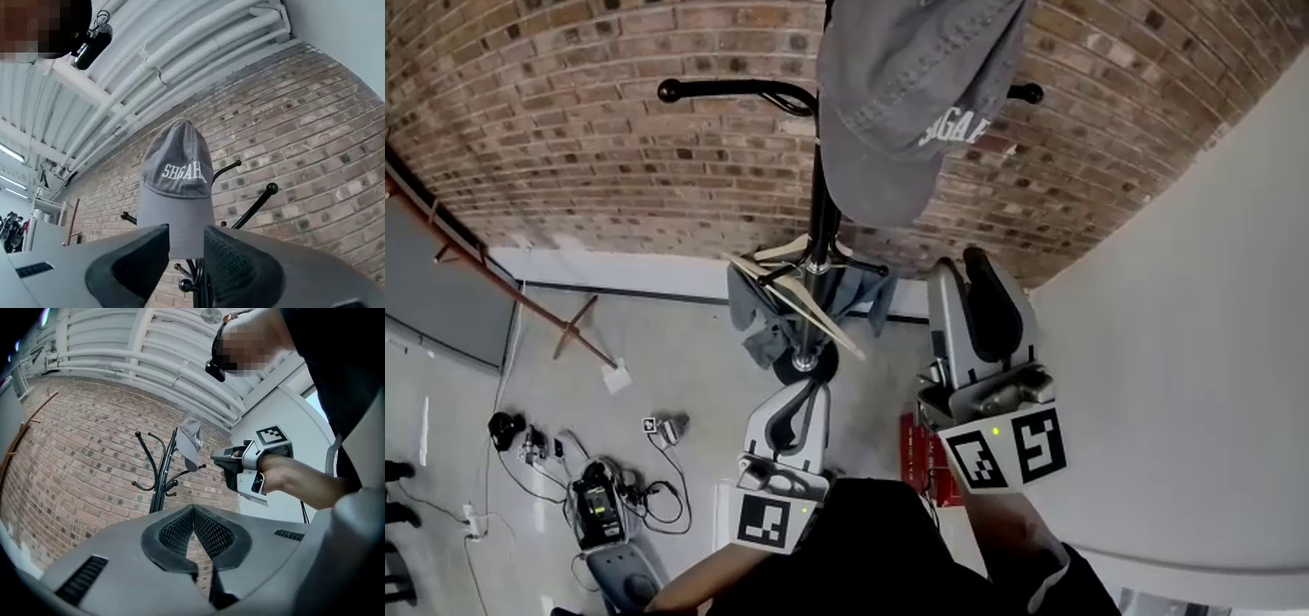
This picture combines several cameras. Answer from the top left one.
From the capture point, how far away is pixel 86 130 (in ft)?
4.296

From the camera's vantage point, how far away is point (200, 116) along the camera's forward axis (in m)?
0.976

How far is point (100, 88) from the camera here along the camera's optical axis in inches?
51.16

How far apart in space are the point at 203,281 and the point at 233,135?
26.39 inches

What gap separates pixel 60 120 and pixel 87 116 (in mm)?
553

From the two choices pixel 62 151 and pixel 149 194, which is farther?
pixel 62 151

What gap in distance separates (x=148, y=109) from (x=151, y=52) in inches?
22.65

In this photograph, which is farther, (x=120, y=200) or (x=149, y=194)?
(x=120, y=200)

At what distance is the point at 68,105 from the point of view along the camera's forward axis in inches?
54.26

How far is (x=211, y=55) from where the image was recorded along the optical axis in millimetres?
865

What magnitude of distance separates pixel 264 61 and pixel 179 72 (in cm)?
67.8

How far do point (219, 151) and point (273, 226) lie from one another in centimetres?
44.8

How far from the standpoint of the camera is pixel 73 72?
3.366 feet

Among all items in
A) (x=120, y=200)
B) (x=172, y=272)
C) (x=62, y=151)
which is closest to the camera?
(x=172, y=272)

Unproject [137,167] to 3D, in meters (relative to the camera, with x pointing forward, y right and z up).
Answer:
(1.117, -0.477, -0.113)

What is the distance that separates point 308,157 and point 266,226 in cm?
33.3

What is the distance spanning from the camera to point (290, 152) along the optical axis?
0.537 meters

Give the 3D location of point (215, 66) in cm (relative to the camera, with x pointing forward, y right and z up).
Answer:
(96.3, 18.4, 68.2)

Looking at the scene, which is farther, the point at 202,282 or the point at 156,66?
the point at 156,66

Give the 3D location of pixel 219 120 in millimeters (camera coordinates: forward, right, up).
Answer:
(860, 170, 212)

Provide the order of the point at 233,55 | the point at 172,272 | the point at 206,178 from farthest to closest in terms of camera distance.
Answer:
the point at 233,55
the point at 172,272
the point at 206,178

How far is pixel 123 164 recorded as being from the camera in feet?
4.226

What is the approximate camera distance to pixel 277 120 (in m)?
0.640
